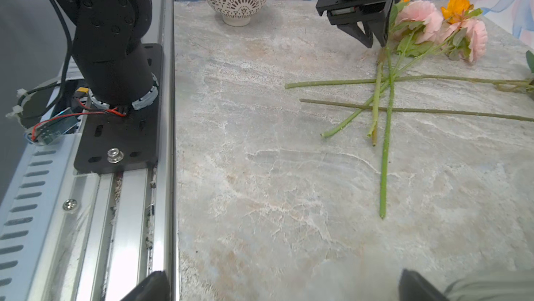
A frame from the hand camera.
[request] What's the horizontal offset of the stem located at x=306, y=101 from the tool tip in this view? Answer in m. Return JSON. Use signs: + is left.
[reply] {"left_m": -0.031}
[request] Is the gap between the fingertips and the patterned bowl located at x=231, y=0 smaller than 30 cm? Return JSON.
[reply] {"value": false}
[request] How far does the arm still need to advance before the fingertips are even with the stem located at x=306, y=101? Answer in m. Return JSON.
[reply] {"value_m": 0.237}
